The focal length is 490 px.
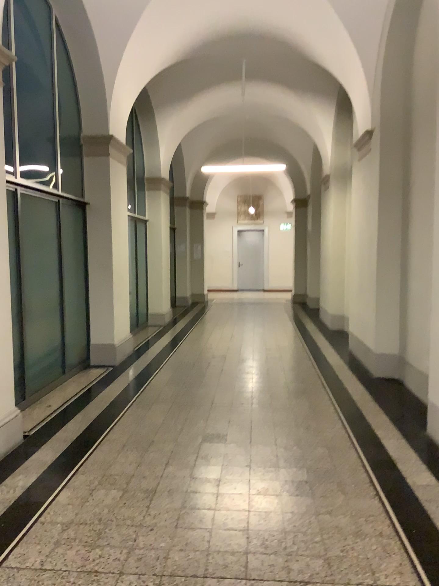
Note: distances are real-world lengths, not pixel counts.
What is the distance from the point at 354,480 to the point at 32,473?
85.3 inches

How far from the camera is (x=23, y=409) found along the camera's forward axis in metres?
4.17

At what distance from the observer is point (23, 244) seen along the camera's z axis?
15.4ft

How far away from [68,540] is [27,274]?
2840mm

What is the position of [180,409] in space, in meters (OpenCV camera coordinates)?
(-0.36, 1.18, 4.65)

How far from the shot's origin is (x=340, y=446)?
373cm

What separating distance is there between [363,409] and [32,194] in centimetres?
384

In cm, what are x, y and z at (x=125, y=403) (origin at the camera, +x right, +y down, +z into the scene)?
(-93, 116, 487)

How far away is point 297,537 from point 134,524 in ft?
2.95

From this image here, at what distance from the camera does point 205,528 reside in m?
2.68

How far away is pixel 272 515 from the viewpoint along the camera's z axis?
2.80 metres

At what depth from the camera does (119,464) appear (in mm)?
3463

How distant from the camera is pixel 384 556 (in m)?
2.43

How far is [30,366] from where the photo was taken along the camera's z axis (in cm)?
477

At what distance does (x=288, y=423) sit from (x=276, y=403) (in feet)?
1.86

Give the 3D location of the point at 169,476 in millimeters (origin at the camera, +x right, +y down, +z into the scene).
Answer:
(-333, 1279, 3285)

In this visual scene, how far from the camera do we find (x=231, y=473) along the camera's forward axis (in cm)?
331
